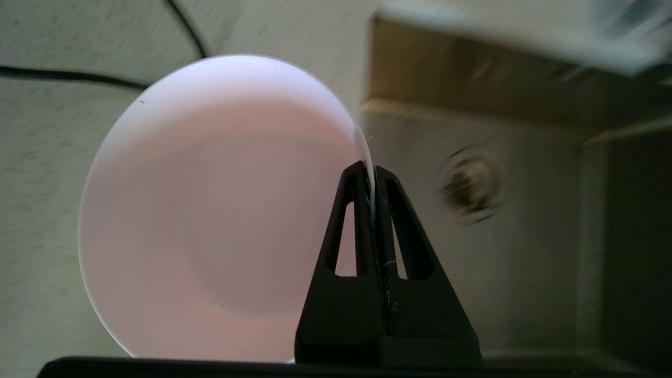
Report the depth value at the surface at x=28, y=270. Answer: 23.2 cm
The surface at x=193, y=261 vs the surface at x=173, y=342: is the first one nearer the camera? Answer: no
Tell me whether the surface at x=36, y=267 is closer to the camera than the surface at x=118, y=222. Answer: no
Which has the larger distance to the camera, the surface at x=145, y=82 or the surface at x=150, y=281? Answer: the surface at x=145, y=82
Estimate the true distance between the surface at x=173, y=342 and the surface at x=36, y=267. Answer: 15.1 cm
